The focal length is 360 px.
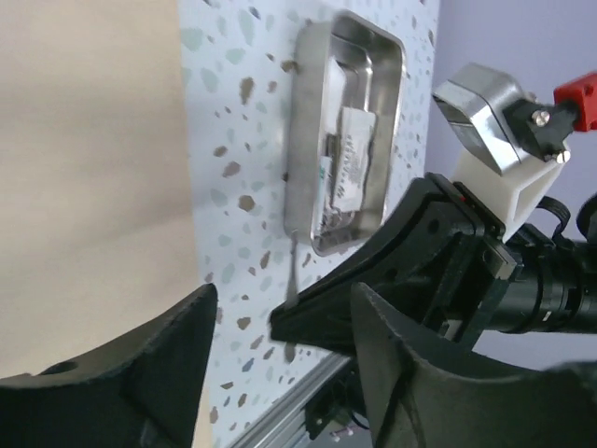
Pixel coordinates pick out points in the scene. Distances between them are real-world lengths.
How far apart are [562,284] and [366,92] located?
34.0cm

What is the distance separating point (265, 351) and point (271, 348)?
0.036ft

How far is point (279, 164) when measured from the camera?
0.372 meters

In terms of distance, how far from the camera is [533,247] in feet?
0.657

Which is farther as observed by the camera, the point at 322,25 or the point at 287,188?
the point at 287,188

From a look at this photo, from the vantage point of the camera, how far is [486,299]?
173 millimetres

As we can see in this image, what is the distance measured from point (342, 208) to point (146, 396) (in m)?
0.405

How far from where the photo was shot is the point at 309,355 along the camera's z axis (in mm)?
498

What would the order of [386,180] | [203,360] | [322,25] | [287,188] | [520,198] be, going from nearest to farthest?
[203,360] < [520,198] < [322,25] < [287,188] < [386,180]

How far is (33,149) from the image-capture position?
20.6 cm

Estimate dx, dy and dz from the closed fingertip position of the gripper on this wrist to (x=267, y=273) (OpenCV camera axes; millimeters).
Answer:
(-32, 26, 246)

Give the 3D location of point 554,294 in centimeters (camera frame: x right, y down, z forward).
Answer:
(13.4, 3.6, 19.2)

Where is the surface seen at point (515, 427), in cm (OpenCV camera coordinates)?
(2.6, 2.4, 4.4)

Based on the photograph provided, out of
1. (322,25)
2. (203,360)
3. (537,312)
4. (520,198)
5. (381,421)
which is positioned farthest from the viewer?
(322,25)

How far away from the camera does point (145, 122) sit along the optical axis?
25.0 cm

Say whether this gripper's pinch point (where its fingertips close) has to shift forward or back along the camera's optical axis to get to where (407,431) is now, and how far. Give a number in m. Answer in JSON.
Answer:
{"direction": "back", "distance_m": 0.073}

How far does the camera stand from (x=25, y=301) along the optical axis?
219 millimetres

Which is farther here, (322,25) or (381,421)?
(322,25)

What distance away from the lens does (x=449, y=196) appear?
0.186 metres

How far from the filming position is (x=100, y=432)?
0.060 metres

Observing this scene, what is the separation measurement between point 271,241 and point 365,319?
27.6 centimetres

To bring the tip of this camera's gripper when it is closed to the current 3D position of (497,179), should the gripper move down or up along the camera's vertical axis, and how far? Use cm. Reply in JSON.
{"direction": "up", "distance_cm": 4.7}

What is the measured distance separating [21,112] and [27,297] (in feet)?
0.357

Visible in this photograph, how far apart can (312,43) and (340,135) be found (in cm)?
11.4

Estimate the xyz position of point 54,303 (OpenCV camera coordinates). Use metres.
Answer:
(-0.161, 0.049, 0.231)

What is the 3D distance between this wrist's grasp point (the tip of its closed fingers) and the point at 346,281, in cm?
6.4

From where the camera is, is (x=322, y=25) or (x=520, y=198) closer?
(x=520, y=198)
